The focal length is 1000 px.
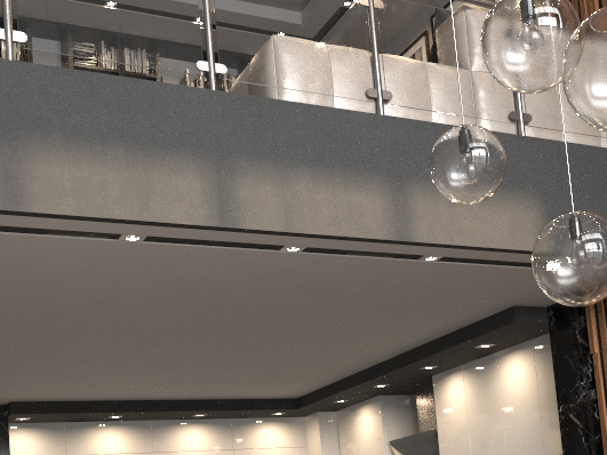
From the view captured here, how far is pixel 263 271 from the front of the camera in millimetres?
4992

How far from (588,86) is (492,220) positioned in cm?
304

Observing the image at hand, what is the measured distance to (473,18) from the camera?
17.7 ft

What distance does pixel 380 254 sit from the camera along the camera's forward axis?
4.88 m

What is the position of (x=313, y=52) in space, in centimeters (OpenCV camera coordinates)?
(6, -78, 490)

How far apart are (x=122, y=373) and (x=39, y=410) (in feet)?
3.95

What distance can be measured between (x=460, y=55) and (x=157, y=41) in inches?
61.7

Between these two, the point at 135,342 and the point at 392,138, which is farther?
the point at 135,342

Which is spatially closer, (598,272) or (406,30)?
(598,272)

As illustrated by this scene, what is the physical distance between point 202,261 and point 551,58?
9.13 feet

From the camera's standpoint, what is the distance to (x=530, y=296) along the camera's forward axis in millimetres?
5898

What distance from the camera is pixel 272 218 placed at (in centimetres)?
444

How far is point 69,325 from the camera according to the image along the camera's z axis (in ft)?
18.8

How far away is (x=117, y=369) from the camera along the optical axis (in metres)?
7.03

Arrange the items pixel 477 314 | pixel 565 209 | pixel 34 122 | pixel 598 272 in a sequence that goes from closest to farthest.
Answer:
1. pixel 598 272
2. pixel 34 122
3. pixel 565 209
4. pixel 477 314

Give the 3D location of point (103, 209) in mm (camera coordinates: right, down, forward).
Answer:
(-783, -57, 4133)

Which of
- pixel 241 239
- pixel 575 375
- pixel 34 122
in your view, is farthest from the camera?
pixel 575 375

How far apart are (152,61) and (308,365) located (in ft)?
11.2

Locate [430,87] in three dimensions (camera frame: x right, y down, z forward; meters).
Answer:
(0.63, -0.67, 5.13)

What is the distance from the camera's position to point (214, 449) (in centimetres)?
890

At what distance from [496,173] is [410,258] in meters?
2.58

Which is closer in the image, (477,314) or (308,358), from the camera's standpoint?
(477,314)

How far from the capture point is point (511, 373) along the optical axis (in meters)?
6.78
